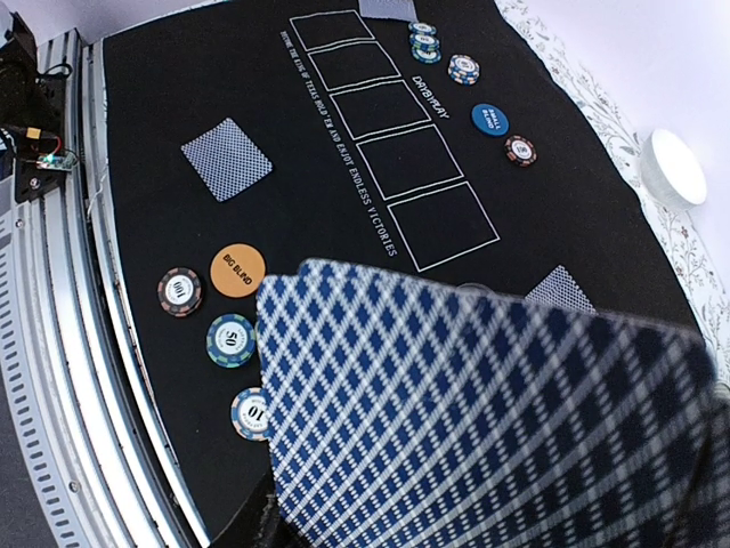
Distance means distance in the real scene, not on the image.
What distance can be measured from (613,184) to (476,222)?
9.04 inches

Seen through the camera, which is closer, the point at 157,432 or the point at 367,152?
the point at 157,432

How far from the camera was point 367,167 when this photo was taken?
378 mm

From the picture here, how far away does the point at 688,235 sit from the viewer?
0.437 m

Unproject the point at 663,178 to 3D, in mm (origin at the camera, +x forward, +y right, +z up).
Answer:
(382, 373, 117)

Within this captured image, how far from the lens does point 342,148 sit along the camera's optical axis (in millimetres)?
381

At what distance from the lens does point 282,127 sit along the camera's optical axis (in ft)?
1.244

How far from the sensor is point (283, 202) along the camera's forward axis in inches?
13.85

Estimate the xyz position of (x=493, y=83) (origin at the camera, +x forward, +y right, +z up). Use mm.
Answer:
(452, 165, 246)

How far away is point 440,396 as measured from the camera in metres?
0.048

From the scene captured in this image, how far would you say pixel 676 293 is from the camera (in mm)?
395

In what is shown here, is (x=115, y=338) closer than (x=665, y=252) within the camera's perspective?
Yes

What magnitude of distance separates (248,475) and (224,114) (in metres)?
0.351

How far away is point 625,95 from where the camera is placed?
0.476m

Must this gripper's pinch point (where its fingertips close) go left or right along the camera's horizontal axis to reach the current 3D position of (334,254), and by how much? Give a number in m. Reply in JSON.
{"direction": "left", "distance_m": 0.030}

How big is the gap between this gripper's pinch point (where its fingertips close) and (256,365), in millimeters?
228

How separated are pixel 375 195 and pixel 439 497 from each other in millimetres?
336

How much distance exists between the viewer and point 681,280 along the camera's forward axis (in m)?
0.407

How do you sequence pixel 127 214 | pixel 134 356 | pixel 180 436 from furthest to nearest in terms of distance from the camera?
pixel 127 214 → pixel 134 356 → pixel 180 436

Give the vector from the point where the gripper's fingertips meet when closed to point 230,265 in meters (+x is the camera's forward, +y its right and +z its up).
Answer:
(0.230, -0.120, 0.058)

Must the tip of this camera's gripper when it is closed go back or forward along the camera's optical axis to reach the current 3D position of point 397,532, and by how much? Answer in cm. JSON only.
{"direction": "back", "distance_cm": 3.9}

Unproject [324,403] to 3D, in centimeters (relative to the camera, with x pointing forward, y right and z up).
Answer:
(5.6, -0.6, -2.0)

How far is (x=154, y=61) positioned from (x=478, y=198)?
42.6 cm

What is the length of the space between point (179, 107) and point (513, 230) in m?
0.385

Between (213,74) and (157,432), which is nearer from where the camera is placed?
(157,432)

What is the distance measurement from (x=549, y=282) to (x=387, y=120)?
0.242 metres

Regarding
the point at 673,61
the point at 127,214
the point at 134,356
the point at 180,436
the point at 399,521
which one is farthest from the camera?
the point at 673,61
